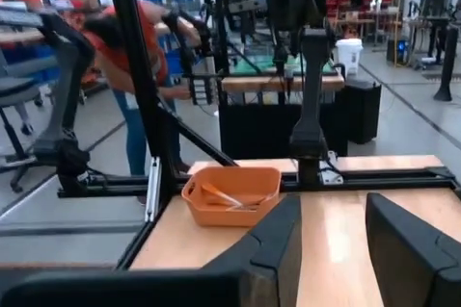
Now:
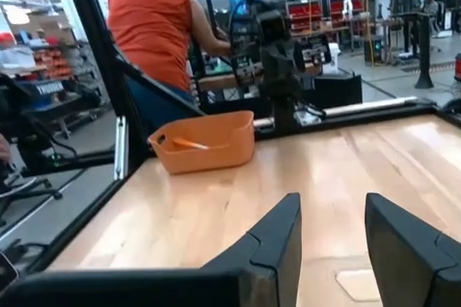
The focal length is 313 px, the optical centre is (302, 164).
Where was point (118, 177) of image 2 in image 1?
[148, 218]
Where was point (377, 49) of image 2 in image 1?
[400, 49]
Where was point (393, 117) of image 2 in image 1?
[412, 187]
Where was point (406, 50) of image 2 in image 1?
[430, 54]
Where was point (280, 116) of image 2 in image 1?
[304, 172]
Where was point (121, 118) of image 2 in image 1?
[155, 158]
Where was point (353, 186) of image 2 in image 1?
[369, 282]
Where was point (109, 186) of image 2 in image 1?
[141, 231]
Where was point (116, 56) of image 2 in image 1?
[158, 104]
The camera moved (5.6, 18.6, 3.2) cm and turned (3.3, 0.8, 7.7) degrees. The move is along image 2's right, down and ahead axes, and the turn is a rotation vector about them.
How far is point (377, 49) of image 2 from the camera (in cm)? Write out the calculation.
Same point in image 1: (400, 49)
Lens distortion: small
With the camera's turn undone = (400, 49) rotated by (-3.3, -0.8, -7.7) degrees = (379, 58)
Parallax in y = 58 - 49 = 9 px, too small to triangulate
Depth ≈ 577.4 cm
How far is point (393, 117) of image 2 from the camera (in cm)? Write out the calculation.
Same point in image 1: (412, 187)
Lens distortion: small
With the camera's turn undone = (412, 187) rotated by (-3.3, -0.8, -7.7) degrees = (411, 190)
Parallax in y = 190 - 117 = 73 px
Pixels from centre = 190 - 164 = 26 px
Depth = (focal length · move down - pixels from centre · move ahead) / parallax = (313 · 18.6 - 26 · 3.2) / 73 = (5821.8 - 83.2) / 73 = 5738.6 / 73 = 78.6 cm
